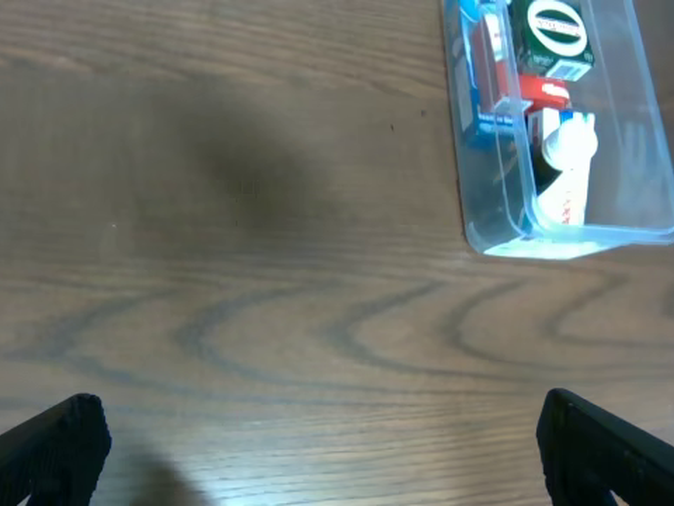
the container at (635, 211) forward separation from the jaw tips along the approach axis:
0.275 m
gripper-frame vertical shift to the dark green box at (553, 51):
Up by 0.059 m
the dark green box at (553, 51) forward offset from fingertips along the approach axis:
0.325 m
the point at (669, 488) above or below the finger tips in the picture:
Below
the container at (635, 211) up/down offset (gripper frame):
Down by 0.058 m
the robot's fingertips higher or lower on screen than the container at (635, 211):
Lower
